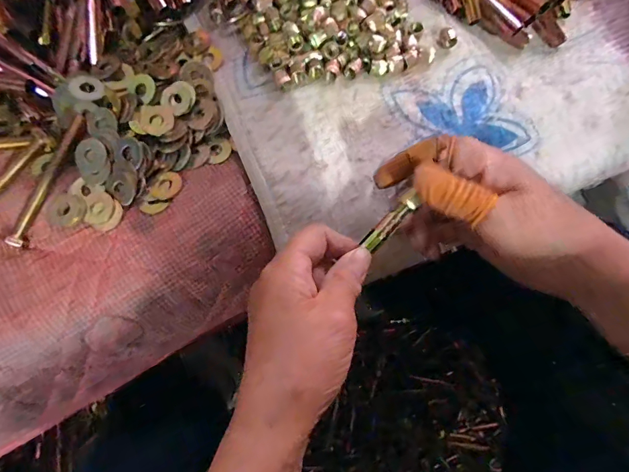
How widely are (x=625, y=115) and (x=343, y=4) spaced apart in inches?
9.91

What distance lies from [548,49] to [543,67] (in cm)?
2.3

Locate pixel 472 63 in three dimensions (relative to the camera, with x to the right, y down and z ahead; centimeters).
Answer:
(12.9, -14.2, 32.4)

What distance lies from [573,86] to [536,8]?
0.070 meters

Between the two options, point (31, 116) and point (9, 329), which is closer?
point (9, 329)

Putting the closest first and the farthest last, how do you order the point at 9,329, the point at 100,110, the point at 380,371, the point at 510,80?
the point at 9,329, the point at 100,110, the point at 510,80, the point at 380,371

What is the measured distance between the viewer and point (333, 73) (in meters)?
0.304

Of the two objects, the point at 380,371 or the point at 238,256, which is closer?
the point at 238,256

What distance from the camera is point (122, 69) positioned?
0.960ft

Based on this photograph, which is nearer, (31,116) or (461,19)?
(31,116)

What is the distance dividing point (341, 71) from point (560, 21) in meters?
0.213

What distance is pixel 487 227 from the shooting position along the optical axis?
0.217 meters

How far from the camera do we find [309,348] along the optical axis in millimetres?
182

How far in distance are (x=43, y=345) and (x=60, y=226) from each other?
8.4cm

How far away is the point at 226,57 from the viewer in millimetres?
306

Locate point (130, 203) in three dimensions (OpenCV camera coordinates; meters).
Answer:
(-0.135, -0.024, 0.269)

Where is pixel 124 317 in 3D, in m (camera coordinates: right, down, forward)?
(-0.135, 0.058, 0.259)

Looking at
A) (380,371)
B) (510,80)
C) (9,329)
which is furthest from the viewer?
(380,371)

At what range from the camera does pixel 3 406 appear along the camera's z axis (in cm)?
25.6

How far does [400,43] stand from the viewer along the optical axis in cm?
31.8

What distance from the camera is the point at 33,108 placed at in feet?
0.926

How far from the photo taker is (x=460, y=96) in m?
0.311

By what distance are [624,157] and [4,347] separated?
49.9cm
